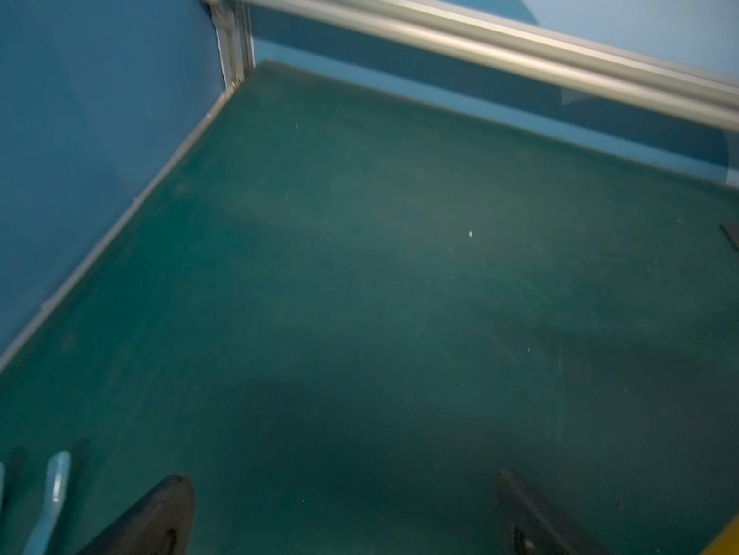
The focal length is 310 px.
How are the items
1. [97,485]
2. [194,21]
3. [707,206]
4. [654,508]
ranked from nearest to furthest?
[97,485] < [654,508] < [194,21] < [707,206]

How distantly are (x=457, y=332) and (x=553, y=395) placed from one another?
75mm

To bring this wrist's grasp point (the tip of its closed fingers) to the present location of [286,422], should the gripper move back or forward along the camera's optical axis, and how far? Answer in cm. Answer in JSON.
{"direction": "forward", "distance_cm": 8.8}

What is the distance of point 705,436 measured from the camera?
228 millimetres

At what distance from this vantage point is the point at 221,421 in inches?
6.74

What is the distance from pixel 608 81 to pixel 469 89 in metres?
0.14

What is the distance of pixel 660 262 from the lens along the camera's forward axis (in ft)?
1.05

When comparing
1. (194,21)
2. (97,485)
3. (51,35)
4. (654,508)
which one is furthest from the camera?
(194,21)

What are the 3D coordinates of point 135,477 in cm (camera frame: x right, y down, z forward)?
(-12.5, 9.9, 14.8)

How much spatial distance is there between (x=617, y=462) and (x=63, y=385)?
34.6cm

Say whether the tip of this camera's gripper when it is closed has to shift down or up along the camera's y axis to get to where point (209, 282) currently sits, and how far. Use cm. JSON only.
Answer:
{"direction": "up", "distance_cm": 5.4}

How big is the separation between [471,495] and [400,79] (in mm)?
410

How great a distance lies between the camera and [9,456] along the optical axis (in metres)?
0.14

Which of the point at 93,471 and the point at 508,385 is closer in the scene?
the point at 93,471

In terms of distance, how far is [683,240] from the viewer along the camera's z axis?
0.34 meters

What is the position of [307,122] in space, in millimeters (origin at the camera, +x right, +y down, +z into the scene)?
(-70, -156, 346)

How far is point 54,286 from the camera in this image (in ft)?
0.75

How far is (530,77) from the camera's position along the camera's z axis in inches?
15.30

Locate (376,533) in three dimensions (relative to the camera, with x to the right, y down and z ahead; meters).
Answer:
(0.004, 0.127, 0.157)

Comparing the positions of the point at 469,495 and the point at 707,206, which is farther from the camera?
the point at 707,206

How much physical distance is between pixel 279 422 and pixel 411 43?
0.37 metres

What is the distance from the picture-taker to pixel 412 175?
325 mm

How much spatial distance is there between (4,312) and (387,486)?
11.11 inches

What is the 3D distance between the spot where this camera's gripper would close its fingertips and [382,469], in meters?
0.10

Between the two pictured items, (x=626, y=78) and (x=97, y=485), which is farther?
(x=626, y=78)

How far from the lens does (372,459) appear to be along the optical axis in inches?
6.96

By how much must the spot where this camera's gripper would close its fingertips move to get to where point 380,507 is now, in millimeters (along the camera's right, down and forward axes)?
(14, 61, 73)
